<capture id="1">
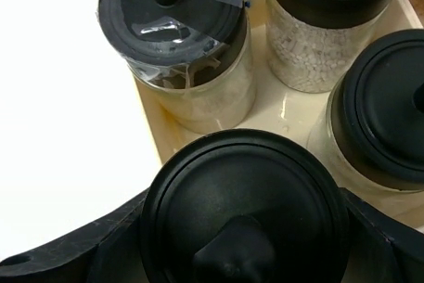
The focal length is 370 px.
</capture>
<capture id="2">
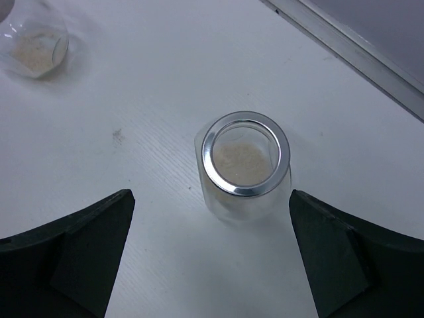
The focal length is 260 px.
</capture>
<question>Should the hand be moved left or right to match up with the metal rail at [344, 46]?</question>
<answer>right</answer>
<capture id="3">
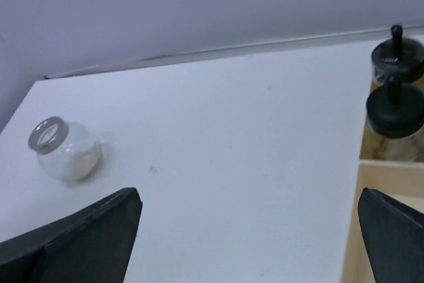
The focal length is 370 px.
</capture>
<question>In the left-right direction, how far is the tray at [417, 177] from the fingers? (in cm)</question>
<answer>18.6 cm to the right</answer>
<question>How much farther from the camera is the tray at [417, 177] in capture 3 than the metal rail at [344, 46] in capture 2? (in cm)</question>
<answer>6.0 cm</answer>
